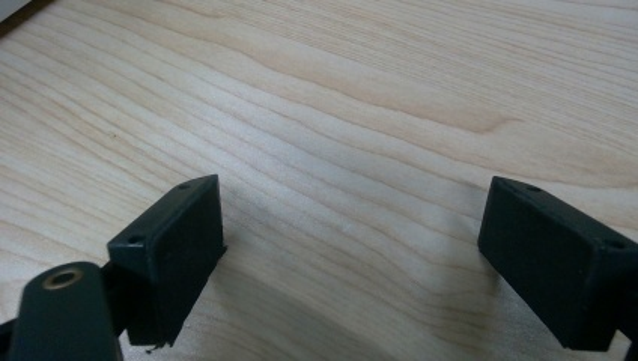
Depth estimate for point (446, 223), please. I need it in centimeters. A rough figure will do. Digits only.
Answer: 10
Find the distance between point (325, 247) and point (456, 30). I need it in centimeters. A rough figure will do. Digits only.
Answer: 12
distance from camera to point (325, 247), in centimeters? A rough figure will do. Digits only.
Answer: 10
